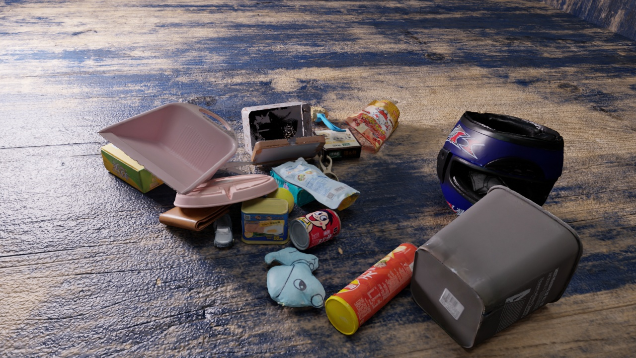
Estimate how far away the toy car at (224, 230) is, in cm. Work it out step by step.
Edges: (222, 215), (225, 247)
Real size across the view ≈ 6.7 cm
Size in the image = √((225 - 222)² + (247 - 215)²) = 32 px
Focal length ≈ 460 px
Depth = focal length × real size / size in the image = 460 × 6.7 / 32 = 96.3 cm
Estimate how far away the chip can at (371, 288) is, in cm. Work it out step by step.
Edges: (331, 324), (417, 247)
Real size across the view ≈ 21.0 cm
Size in the image = √((417 - 331)² + (324 - 247)²) = 115 px
Depth = focal length × real size / size in the image = 460 × 21.0 / 115 = 84.0 cm
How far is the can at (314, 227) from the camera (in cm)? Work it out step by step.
Edges: (290, 238), (339, 218)
Real size across the view ≈ 11.2 cm
Size in the image = √((339 - 290)² + (238 - 218)²) = 53 px
Depth = focal length × real size / size in the image = 460 × 11.2 / 53 = 97.2 cm
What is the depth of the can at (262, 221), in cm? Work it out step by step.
Edges: (241, 220), (288, 220)
Real size across the view ≈ 9.8 cm
Size in the image = 288 - 241 = 47 px
Depth = focal length × real size / size in the image = 460 × 9.8 / 47 = 95.9 cm
